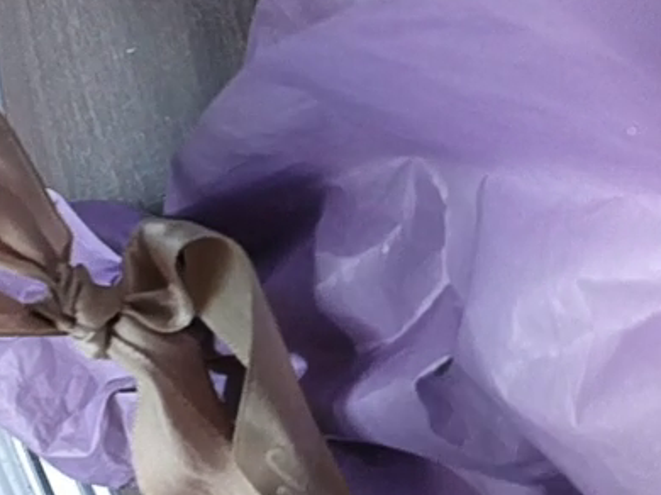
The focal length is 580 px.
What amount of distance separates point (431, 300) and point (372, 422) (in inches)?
0.90

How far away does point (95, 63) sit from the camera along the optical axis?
0.621 feet

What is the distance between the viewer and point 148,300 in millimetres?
98

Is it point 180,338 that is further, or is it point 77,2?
point 77,2

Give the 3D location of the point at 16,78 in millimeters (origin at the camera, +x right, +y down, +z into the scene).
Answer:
(-131, -68, 206)

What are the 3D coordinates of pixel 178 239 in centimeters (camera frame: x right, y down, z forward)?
(-2.5, -0.1, 9.2)

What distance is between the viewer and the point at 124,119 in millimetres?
186

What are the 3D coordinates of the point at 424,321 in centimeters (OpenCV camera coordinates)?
(1.5, 1.2, 9.3)

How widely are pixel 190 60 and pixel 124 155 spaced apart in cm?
4.0

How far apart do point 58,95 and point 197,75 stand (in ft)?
0.22

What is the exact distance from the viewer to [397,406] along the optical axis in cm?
9.0

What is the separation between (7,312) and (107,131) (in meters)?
0.11

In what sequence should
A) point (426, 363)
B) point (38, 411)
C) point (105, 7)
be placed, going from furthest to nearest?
point (105, 7) > point (38, 411) > point (426, 363)

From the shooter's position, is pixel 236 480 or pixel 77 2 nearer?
pixel 236 480

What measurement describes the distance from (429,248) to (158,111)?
12.5cm

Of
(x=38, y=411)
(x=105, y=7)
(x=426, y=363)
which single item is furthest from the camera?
(x=105, y=7)

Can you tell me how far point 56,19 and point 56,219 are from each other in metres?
0.14

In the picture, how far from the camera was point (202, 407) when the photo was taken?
0.337ft

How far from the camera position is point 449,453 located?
8.9 centimetres

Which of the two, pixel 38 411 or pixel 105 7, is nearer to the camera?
pixel 38 411

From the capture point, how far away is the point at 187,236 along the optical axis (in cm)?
9.1

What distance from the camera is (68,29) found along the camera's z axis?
0.634ft

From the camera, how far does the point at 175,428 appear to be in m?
0.10
